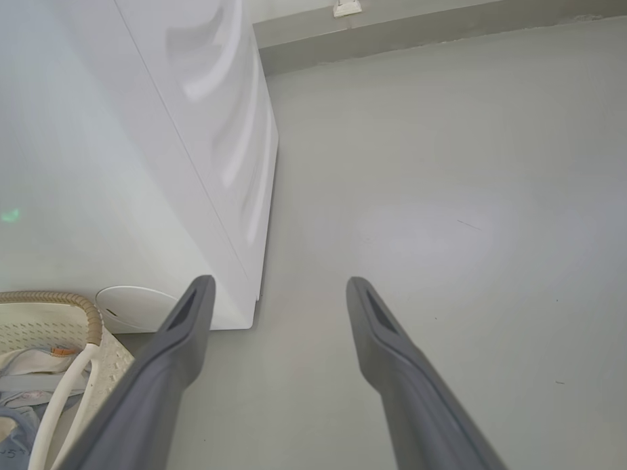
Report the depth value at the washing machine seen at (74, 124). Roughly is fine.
189 millimetres.

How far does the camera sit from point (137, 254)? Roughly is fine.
280 millimetres.

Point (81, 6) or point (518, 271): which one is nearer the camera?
Point (81, 6).

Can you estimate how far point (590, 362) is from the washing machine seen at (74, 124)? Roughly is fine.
485 millimetres.

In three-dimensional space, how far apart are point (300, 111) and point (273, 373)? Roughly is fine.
610 millimetres.

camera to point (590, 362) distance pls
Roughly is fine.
345 millimetres.

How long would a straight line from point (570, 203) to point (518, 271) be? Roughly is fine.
144 millimetres.

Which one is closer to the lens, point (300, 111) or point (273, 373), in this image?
Point (273, 373).

